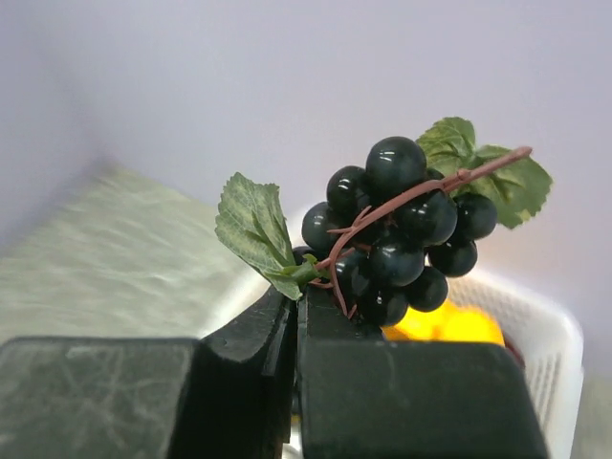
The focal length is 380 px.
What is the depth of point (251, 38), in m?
0.367
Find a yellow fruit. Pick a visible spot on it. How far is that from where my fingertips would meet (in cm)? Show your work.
Where the fingertips would meet: at (300, 274), depth: about 14.9 cm
Yellow fruit: at (470, 324), depth: about 36.4 cm
Ahead = object depth - fingertip depth = 36.4 - 14.9 = 21.5 cm
Right of the fingertips: about 15.8 cm
Down from the fingertips: about 7.6 cm
Total distance = sqrt(ahead^2 + right^2 + down^2) = sqrt(21.5^2 + 15.8^2 + 7.6^2) = 27.7 cm
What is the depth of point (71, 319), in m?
0.528
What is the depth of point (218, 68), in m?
0.420
